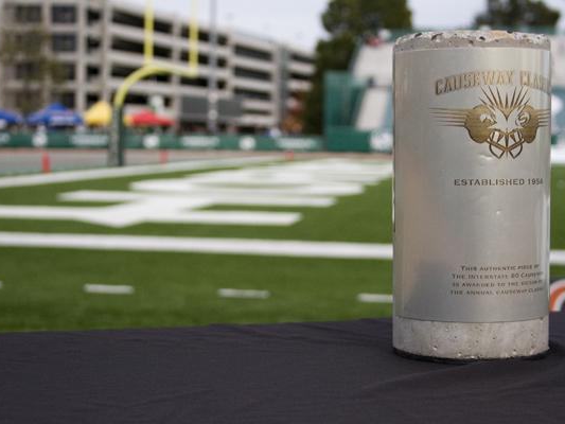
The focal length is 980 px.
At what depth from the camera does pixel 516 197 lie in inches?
70.4

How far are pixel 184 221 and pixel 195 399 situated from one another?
11145 mm

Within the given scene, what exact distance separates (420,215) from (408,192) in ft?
0.17

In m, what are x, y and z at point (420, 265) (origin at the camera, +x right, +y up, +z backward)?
(0.25, -0.10, -1.81)

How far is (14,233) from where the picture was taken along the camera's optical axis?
10.9 metres

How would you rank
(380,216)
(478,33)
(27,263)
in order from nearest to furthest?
(478,33), (27,263), (380,216)

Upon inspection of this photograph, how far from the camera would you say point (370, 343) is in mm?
1986

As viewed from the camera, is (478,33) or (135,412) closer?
(135,412)

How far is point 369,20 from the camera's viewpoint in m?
67.8

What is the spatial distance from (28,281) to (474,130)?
6443mm

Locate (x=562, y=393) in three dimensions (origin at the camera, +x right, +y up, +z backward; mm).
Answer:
(446, -290, -1557)

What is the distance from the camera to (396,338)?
188 centimetres

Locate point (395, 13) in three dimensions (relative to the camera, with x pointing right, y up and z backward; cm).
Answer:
(782, 1370, -6745)

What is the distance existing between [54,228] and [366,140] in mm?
32459

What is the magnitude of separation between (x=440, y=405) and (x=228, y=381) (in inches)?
14.2

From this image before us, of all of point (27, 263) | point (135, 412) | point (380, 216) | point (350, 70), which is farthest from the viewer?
point (350, 70)

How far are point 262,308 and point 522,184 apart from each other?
16.1 ft

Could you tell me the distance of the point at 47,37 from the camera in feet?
225

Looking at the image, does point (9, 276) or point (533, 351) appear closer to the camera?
point (533, 351)

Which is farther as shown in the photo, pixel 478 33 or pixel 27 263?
pixel 27 263

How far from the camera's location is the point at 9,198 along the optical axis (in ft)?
51.0

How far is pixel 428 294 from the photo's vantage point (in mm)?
1794

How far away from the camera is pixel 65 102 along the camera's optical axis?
78.1 metres
